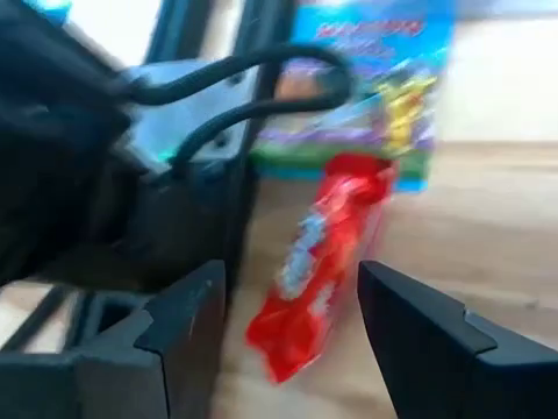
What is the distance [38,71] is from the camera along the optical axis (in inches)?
2.63

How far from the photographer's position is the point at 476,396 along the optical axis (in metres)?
0.059

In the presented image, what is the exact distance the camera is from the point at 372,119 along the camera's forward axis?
0.530ft

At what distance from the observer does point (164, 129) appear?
17.1cm

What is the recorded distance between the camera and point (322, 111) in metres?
0.164

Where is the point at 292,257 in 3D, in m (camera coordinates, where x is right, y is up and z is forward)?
(0.005, -0.017, 0.137)

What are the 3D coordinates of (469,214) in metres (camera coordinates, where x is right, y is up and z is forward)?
(0.070, -0.002, 0.141)

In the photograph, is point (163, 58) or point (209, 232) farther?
point (163, 58)

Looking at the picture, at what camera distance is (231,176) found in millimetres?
159

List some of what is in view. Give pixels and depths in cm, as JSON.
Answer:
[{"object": "red candy", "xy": [319, 262], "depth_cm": 13.4}]

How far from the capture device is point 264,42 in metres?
0.174

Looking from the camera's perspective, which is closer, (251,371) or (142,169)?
(142,169)

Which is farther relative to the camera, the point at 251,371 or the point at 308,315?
the point at 251,371

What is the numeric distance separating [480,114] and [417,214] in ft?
0.151

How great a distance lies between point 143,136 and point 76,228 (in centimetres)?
8.1

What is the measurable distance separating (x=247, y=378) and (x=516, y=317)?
0.103 meters

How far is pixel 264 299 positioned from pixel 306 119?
0.082 meters

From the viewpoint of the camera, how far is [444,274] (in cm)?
13.9
